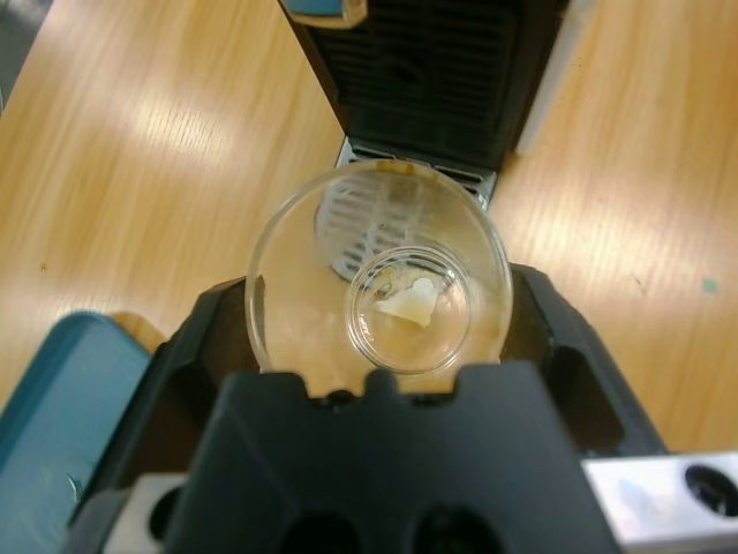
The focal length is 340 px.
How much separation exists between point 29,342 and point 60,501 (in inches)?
4.53

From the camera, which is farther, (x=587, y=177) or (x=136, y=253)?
(x=136, y=253)

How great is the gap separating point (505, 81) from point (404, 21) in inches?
1.48

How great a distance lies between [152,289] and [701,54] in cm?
35.8

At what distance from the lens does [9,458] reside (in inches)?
9.34

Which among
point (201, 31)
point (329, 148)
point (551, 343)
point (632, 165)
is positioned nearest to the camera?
point (551, 343)

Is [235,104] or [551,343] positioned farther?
[235,104]

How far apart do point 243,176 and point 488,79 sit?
0.168 metres

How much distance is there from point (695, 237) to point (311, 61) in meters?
0.202

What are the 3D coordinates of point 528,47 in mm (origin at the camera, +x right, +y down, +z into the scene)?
(44, -73, 98)

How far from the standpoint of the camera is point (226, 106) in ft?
0.766

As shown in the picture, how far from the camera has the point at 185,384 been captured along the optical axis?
3.05 inches

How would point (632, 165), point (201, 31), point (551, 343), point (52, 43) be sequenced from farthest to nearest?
point (52, 43)
point (201, 31)
point (632, 165)
point (551, 343)

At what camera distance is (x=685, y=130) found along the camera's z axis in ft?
0.583

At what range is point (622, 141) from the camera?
0.183 m

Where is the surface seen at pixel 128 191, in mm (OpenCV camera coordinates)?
(-176, -77, 242)

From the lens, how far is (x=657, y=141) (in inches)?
7.08

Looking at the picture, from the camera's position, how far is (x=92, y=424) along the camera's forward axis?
0.744 ft

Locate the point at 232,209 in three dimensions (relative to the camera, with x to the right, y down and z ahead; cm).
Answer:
(-9.5, -5.9, 22.5)

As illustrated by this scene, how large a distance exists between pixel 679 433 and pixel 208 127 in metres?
0.329

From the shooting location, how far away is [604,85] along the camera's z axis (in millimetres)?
188

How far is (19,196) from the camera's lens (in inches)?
10.31

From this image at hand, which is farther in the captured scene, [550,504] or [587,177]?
[587,177]
